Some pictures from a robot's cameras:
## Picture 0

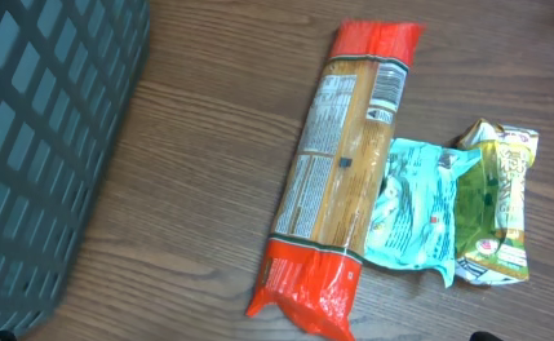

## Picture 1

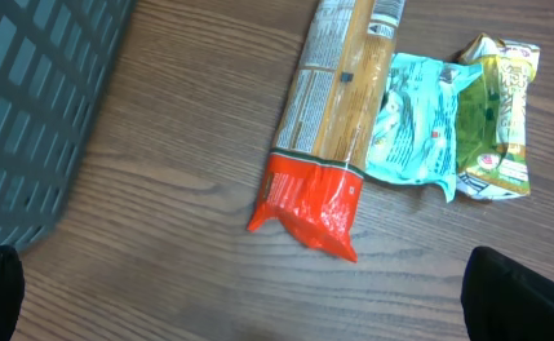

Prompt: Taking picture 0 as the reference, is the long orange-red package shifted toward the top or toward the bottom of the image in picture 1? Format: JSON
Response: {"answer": "toward the top"}

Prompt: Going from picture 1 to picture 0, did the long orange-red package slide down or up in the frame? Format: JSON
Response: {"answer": "down"}

